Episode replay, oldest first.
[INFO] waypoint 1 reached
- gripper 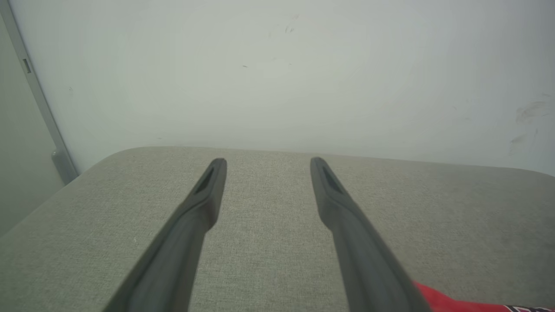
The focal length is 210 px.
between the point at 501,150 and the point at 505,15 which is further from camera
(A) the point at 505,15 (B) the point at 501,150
(B)
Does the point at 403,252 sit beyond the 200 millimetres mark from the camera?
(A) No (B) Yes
(B)
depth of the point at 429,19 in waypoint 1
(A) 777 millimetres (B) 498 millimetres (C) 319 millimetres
(B)
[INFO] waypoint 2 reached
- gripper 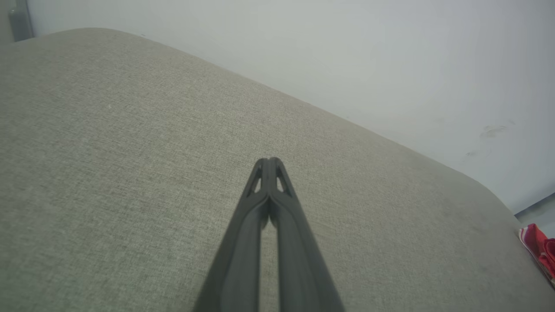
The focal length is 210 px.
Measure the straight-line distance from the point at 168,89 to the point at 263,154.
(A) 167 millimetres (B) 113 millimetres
(A)
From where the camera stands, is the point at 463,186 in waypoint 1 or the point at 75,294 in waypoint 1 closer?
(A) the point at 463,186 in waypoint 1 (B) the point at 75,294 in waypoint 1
(B)
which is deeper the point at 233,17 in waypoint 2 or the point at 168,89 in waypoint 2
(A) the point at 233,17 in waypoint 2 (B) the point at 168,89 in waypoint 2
(A)
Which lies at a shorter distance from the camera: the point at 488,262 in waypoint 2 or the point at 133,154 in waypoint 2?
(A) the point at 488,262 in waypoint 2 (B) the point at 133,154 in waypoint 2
(B)
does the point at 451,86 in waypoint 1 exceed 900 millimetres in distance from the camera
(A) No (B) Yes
(A)
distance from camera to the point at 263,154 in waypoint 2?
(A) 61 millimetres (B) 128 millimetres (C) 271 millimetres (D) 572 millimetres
(C)
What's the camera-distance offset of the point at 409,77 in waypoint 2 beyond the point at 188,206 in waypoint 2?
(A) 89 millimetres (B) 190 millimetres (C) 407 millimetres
(C)
